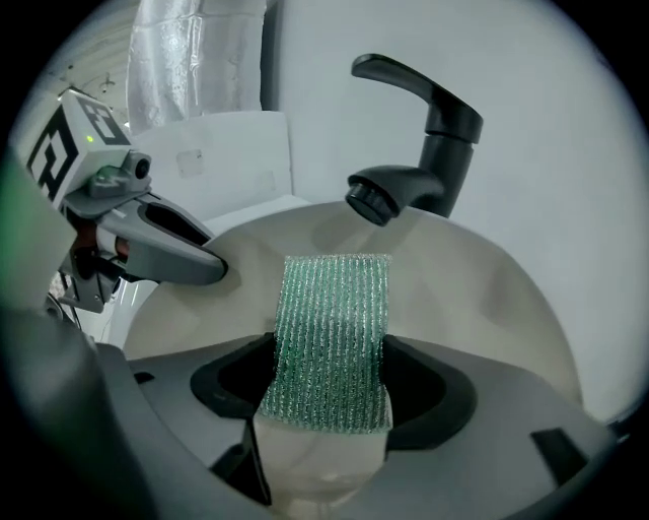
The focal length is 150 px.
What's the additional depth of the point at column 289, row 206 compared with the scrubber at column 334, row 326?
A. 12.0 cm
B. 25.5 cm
B
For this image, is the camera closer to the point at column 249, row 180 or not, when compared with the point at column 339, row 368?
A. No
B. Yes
A
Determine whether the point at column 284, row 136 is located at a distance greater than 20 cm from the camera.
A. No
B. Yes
B
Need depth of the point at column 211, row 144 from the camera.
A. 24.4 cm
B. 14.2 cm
A
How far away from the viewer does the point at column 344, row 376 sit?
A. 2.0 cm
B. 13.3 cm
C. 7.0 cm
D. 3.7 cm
C
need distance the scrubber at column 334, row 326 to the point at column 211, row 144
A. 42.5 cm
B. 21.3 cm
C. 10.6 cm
A
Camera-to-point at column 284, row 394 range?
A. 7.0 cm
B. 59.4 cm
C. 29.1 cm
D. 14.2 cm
A
